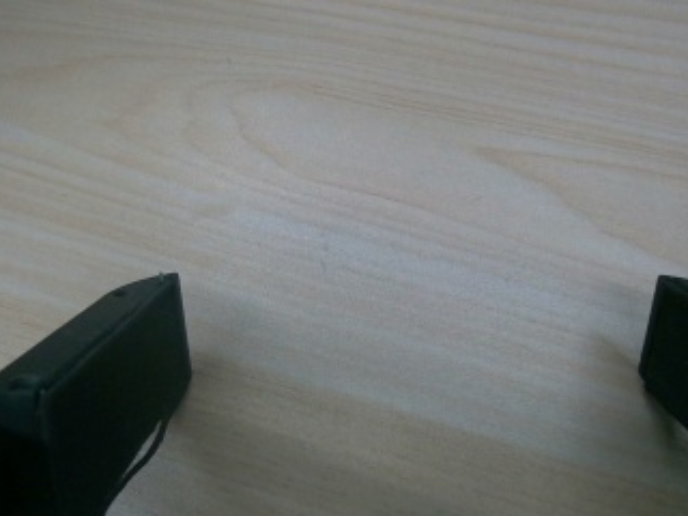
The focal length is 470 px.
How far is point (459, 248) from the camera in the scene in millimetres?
109

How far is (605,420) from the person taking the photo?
0.090 metres

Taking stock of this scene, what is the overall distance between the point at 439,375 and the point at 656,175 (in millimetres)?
78

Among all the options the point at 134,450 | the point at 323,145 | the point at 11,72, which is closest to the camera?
the point at 134,450

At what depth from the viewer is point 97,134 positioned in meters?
0.133

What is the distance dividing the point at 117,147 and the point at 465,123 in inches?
3.75

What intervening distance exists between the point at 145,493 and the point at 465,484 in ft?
0.199

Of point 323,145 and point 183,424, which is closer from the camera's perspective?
point 183,424

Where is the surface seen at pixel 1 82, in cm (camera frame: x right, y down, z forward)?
(-10.2, -5.2, 14.5)

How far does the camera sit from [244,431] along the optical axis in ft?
0.309

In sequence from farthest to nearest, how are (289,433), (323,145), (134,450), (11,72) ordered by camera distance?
(11,72) → (323,145) → (289,433) → (134,450)

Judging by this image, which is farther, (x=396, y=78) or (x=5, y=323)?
(x=396, y=78)

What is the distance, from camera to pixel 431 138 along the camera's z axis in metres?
0.125

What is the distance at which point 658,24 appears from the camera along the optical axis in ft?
0.458

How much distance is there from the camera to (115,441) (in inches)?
2.46

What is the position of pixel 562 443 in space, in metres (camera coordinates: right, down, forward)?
(0.043, 0.036, 0.088)

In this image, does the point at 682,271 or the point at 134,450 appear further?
the point at 682,271

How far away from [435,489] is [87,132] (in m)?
0.127

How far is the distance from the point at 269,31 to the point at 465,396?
124 mm

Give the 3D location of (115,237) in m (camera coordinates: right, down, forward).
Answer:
(-0.055, -0.005, 0.117)

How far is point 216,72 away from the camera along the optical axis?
0.465 feet

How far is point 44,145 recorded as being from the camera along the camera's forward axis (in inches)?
5.19

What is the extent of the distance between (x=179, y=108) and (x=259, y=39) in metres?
0.035
